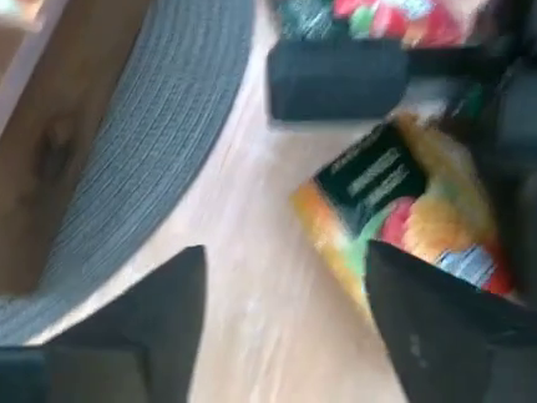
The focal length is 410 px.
Q: how far left right up down to get on the orange sachet @ <404, 203>
A: Right 0.04m and up 0.00m.
Q: If the gripper moves 0.05m in the direction it points, is it still short of the orange sachet @ <404, 203>, or not? Write 1 for yes and 0 for no.
A: 0
